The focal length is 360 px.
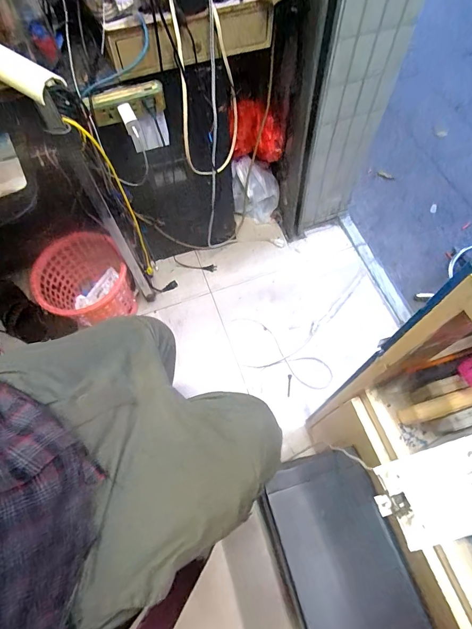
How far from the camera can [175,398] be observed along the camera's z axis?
23.79 inches

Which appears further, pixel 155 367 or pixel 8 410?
pixel 155 367

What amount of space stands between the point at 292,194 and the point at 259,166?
160mm

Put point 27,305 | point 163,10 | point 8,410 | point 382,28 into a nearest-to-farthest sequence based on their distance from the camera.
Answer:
1. point 8,410
2. point 163,10
3. point 382,28
4. point 27,305

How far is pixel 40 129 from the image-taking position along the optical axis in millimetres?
640

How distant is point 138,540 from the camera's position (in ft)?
1.393

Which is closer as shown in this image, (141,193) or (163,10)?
(163,10)

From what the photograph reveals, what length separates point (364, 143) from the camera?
1124 millimetres

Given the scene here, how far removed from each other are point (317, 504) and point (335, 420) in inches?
14.64

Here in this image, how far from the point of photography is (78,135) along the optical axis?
67.1 centimetres

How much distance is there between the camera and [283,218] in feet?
4.417

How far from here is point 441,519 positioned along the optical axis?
21.0cm

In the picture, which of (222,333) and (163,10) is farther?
(222,333)

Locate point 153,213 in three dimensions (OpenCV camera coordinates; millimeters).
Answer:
(-259, -318, 1124)

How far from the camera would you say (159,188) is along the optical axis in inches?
41.76

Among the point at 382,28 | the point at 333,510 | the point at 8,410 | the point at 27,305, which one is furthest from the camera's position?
the point at 27,305

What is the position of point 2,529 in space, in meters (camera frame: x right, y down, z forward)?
(-0.190, 0.175, 0.289)

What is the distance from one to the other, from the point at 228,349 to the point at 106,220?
0.573 meters

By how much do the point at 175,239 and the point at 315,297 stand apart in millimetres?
534

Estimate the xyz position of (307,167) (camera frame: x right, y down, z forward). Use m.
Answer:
(0.229, -0.472, 1.138)

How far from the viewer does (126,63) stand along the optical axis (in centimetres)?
70.0

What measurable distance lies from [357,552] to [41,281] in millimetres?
1033

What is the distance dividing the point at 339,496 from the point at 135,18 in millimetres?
923
